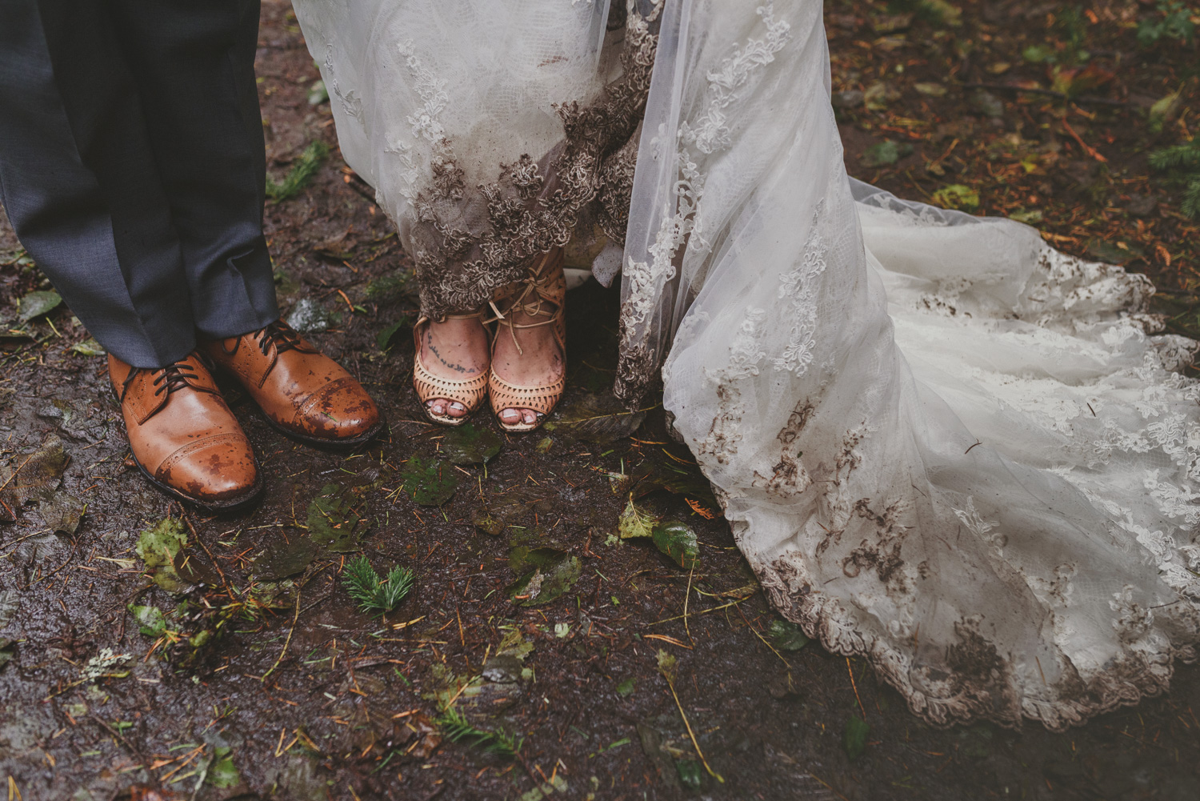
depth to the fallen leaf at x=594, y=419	103.9 cm
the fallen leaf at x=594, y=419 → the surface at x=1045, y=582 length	53.2 cm
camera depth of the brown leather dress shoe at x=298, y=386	98.5 cm
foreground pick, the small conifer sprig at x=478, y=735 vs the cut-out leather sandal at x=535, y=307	the small conifer sprig
